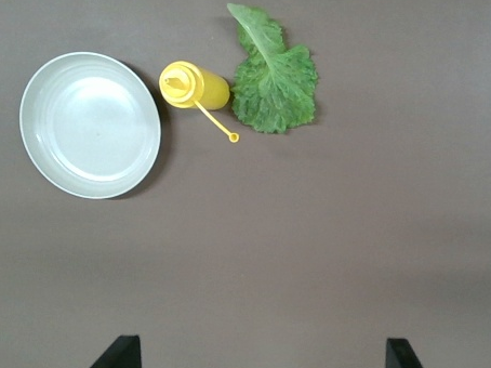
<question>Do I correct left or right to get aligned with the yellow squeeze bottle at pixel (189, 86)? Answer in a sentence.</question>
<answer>Measured against the claw, the yellow squeeze bottle at pixel (189, 86) lies left.</answer>
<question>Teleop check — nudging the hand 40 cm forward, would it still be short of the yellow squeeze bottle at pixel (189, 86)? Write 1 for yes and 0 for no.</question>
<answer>0</answer>
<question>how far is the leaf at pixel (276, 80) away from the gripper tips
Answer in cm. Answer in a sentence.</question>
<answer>The separation between the fingertips and the leaf at pixel (276, 80) measures 43.5 cm.</answer>
